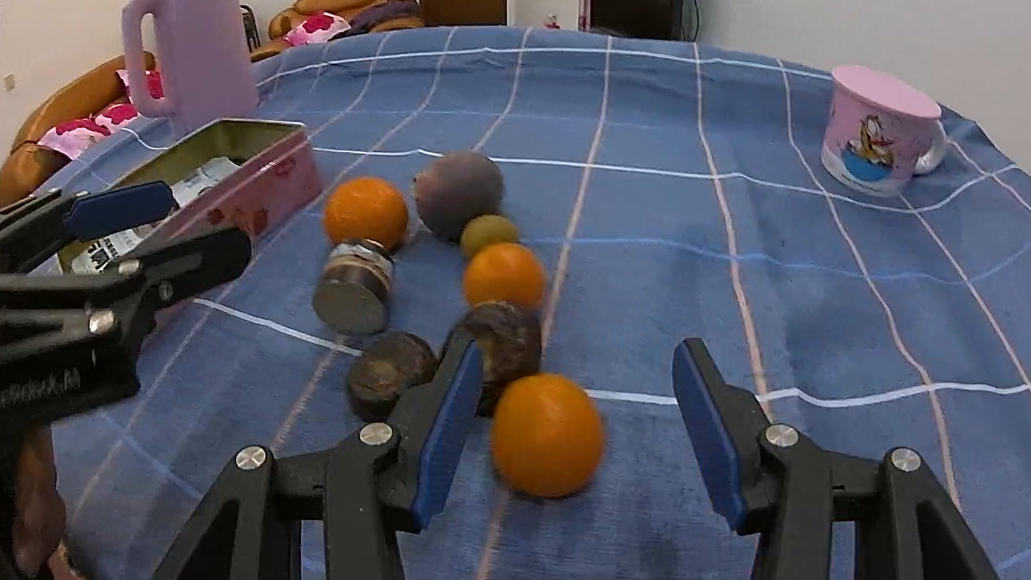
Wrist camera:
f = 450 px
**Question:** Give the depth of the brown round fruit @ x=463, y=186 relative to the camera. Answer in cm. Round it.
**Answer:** Approx. 21 cm.

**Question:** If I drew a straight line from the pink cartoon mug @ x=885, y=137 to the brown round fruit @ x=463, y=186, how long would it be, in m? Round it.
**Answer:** Approx. 0.30 m.

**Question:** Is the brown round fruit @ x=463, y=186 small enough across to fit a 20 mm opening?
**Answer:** No.

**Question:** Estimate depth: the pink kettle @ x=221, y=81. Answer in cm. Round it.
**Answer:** Approx. 40 cm.

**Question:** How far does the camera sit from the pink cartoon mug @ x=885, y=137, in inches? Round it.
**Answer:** Approx. 11 in.

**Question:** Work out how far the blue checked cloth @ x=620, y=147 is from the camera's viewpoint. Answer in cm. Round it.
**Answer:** Approx. 34 cm.

